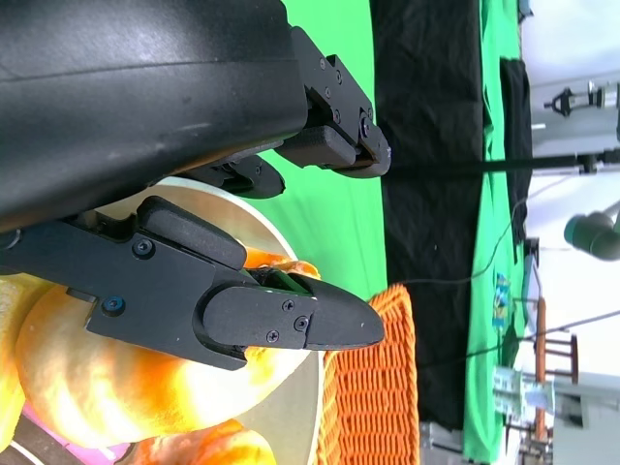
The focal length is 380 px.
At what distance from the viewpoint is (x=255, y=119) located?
0.075m

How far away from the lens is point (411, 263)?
2.724 feet

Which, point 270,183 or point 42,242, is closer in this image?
point 42,242

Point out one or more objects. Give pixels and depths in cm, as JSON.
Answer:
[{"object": "long bread", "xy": [117, 388], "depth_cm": 11.1}]

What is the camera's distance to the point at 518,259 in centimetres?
118.0

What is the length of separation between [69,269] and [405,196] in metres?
0.783

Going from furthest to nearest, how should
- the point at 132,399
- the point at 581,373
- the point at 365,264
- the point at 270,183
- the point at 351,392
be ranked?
the point at 581,373 → the point at 365,264 → the point at 351,392 → the point at 270,183 → the point at 132,399

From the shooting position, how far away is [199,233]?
8.5 cm

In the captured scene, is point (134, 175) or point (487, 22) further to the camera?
point (487, 22)

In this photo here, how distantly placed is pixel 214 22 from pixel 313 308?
0.225 feet

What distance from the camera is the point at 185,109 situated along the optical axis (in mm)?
62

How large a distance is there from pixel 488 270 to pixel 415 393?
493 millimetres

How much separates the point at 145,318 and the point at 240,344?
0.079 ft

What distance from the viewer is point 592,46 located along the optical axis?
1328 mm

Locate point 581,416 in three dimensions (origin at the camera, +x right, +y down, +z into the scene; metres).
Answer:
(0.841, 0.580, 1.187)

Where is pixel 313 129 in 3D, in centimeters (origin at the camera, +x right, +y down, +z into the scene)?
(-0.1, -3.2, 11.7)

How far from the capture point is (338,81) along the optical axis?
119 millimetres

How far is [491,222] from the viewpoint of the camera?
78.0cm
